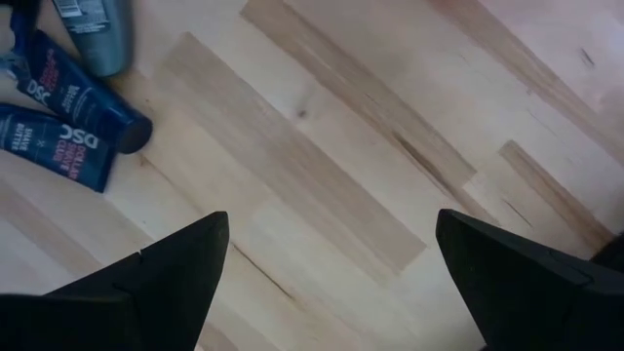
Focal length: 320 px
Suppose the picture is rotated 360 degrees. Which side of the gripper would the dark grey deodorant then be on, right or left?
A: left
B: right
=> A
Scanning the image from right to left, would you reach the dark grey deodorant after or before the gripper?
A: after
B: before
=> A
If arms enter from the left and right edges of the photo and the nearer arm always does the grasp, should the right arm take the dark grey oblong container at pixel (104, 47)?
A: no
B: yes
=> A
